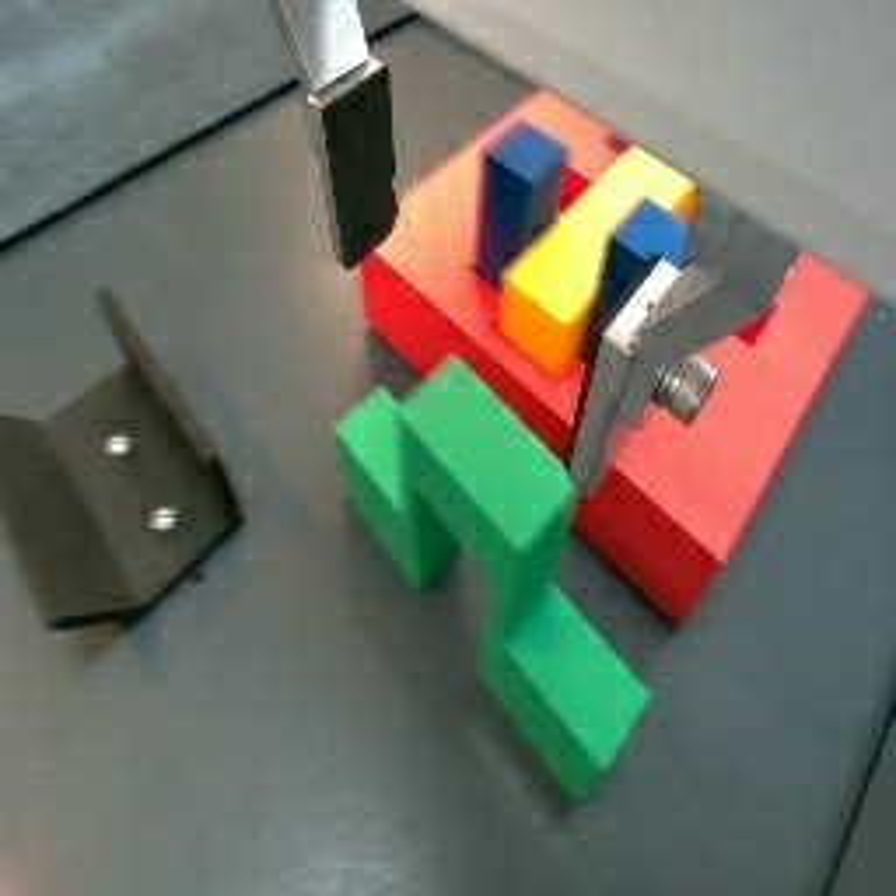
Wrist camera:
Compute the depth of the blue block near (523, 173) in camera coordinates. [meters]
0.251
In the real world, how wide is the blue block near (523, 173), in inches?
1.4
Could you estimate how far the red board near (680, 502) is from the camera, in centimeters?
23.5
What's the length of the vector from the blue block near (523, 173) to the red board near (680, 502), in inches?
5.2
